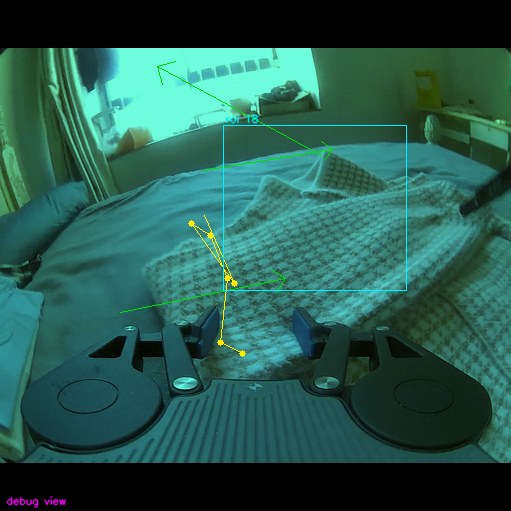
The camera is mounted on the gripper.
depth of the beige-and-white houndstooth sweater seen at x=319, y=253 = 210 millimetres
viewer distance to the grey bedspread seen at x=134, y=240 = 380 millimetres
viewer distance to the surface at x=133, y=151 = 1289 millimetres
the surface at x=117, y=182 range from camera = 1364 millimetres
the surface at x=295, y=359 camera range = 124 millimetres
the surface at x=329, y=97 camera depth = 1175 millimetres
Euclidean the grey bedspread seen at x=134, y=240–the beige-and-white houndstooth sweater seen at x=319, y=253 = 319 millimetres
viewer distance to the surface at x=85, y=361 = 64 millimetres
